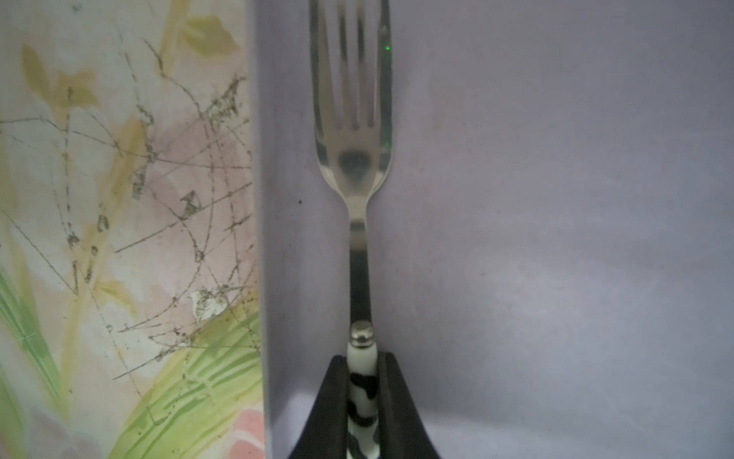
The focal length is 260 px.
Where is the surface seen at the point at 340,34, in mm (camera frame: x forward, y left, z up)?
(75, 6, 51)

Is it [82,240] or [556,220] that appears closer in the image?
[556,220]

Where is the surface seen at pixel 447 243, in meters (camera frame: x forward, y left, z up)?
(0.083, -0.027, -0.006)

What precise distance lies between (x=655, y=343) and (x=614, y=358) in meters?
0.011

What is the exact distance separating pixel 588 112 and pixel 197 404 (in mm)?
187

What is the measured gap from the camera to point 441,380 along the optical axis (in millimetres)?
94

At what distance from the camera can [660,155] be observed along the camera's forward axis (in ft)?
0.224

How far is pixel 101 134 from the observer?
0.103 meters

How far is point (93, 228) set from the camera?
0.373 feet

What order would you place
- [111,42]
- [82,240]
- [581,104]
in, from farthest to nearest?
1. [82,240]
2. [111,42]
3. [581,104]

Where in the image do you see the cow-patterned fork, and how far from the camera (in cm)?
(353,159), 8.0 cm

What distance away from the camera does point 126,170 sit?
104mm

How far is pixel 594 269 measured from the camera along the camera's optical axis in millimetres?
77

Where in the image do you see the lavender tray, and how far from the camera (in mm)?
[555, 238], 77 mm

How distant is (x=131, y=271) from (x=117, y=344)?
0.135ft

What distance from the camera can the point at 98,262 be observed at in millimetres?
117

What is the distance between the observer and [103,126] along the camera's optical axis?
0.102m

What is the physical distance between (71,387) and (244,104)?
0.176 m

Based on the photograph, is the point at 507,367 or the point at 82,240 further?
the point at 82,240
